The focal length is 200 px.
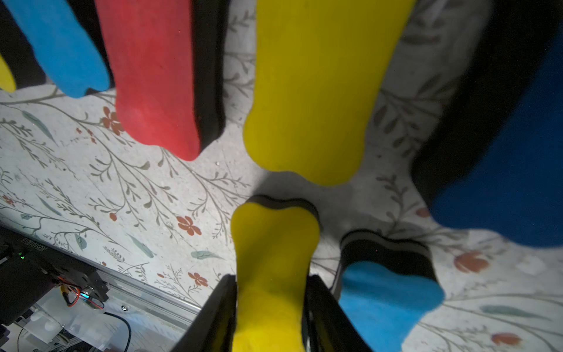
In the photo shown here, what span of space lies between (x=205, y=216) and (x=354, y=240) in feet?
0.291

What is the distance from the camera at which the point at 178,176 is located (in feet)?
0.381

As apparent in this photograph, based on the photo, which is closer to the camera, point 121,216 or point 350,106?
point 350,106

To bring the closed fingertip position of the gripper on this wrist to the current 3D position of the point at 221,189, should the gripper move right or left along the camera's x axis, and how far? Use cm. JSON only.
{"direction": "left", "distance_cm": 2.9}

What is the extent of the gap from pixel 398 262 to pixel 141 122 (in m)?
0.117

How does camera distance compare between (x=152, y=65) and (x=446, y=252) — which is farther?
(x=446, y=252)

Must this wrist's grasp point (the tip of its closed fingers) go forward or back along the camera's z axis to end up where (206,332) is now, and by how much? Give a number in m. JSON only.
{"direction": "back", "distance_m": 0.034}

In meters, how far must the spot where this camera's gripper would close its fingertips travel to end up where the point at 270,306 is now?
0.011

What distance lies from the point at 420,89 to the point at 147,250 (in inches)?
8.36

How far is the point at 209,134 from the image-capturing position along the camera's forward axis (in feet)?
0.257

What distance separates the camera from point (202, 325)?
2.50 inches

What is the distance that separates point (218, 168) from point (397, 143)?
8.1cm

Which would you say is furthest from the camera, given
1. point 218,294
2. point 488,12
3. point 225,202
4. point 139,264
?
point 139,264

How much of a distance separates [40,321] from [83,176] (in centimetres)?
84.3

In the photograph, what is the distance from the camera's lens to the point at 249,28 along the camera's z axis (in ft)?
0.220

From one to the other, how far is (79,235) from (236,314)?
0.221m

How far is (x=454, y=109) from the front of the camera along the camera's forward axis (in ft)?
0.198

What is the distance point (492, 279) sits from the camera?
88 mm

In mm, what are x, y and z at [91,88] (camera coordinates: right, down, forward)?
(-73, -32, 80)

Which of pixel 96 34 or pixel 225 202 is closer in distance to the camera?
pixel 96 34

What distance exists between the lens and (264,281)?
86mm

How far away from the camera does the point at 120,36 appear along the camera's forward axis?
6.2 centimetres

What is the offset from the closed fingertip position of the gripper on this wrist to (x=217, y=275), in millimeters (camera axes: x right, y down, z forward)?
(-45, 27, 64)

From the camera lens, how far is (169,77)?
64 mm

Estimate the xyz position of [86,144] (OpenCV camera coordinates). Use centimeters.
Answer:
(-12.0, -1.7, 12.8)

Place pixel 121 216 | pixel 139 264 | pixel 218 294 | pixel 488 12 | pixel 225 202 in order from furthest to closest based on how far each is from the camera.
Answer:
pixel 139 264, pixel 121 216, pixel 225 202, pixel 218 294, pixel 488 12

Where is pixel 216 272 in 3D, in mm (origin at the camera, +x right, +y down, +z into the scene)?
(-44, 74, 158)
